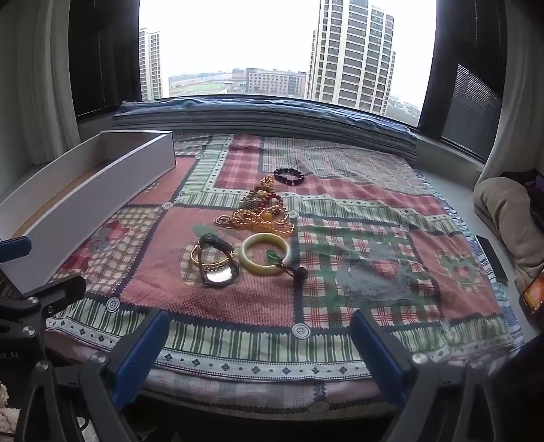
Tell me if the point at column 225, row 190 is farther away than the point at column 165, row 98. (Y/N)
N

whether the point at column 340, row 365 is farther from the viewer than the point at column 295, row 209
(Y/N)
N

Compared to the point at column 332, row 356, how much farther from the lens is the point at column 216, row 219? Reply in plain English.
Taking the point at column 332, row 356 as the reference, the point at column 216, row 219 is farther away by 17.8cm.

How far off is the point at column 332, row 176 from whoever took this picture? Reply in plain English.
In this image, the depth of the point at column 332, row 176 is roughly 57.2cm.

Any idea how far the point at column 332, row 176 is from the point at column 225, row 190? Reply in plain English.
The distance of the point at column 332, row 176 from the point at column 225, row 190 is about 27.2cm.

